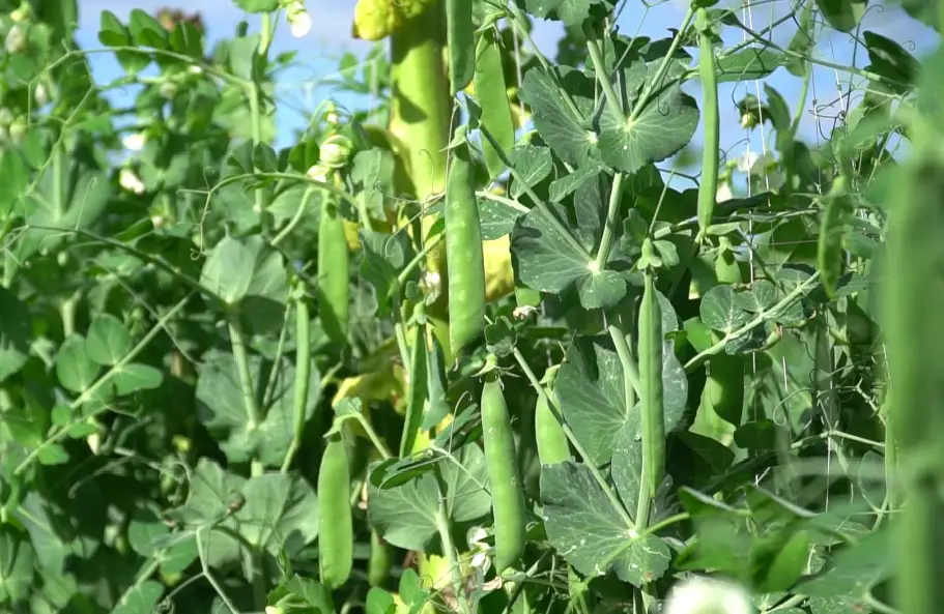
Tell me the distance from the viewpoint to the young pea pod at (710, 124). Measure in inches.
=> Estimated at 22.1 in.
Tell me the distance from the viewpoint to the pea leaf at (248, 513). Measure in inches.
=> Estimated at 31.4 in.
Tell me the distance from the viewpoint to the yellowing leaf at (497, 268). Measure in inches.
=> Estimated at 28.5 in.
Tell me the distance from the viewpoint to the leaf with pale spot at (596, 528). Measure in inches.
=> Estimated at 23.9 in.
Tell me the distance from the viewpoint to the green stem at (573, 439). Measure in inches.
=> Estimated at 24.0 in.
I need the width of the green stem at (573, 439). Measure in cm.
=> I'd put it at 0.3 cm.
